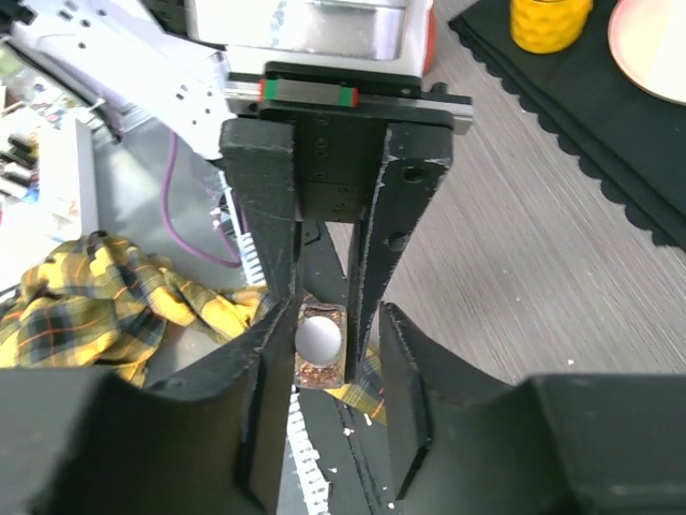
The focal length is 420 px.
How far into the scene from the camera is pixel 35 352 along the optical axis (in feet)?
1.672

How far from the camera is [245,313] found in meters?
0.479

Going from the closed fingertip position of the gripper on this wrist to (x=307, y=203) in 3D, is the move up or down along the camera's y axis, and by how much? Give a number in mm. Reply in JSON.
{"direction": "up", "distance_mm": 42}

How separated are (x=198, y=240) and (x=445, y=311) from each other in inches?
14.40

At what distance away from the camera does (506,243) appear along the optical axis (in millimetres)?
478

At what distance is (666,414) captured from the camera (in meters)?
0.032

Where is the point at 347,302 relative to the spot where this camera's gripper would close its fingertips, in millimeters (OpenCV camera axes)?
(4, 2, 36)

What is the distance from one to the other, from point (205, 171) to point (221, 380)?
2.058 feet

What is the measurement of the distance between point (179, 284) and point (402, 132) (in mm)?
443

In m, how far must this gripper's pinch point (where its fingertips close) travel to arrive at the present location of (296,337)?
0.019

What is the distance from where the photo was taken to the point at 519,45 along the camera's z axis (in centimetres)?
53.5

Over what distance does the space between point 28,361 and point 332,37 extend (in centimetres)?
57.9

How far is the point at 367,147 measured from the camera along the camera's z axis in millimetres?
140

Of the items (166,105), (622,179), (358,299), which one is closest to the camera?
(358,299)

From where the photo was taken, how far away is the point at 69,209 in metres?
0.653

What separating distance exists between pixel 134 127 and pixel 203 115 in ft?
1.263

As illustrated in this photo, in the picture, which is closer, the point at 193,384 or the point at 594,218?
the point at 193,384

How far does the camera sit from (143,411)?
0.041 metres

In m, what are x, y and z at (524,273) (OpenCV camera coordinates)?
(0.199, 0.018, 0.462)

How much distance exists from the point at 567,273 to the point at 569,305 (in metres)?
0.035

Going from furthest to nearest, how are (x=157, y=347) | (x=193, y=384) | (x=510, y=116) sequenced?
(x=157, y=347), (x=510, y=116), (x=193, y=384)

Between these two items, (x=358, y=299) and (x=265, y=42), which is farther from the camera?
(x=358, y=299)

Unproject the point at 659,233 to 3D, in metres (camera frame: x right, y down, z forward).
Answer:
(0.328, -0.025, 0.432)

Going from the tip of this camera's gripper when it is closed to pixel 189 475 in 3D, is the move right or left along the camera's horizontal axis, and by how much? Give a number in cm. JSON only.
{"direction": "left", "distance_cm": 1.7}

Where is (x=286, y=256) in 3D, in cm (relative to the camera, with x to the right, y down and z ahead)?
(-2.2, 0.0, 15.9)

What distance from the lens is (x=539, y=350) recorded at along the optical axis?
43.5 cm

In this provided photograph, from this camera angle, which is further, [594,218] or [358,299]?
[594,218]
